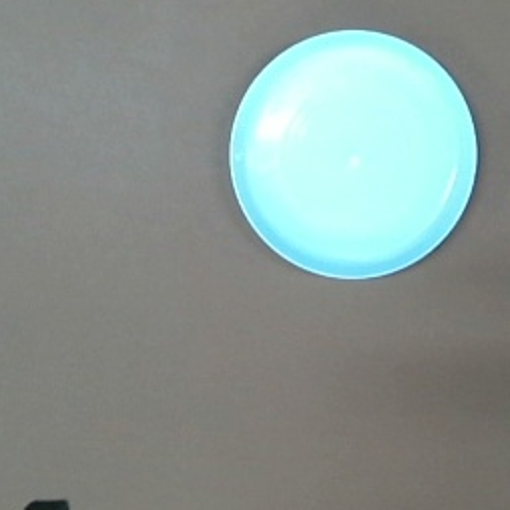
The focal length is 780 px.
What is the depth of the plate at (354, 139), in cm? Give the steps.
True size ≈ 18.6 cm
Edges: (354, 31), (354, 278)
Apparent size = 278 − 31 = 247 px
Depth = focal length × true size / apparent size = 780 × 18.6 / 247 = 58.7 cm
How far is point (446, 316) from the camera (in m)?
0.62
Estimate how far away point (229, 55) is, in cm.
59.8
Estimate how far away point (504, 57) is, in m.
0.59
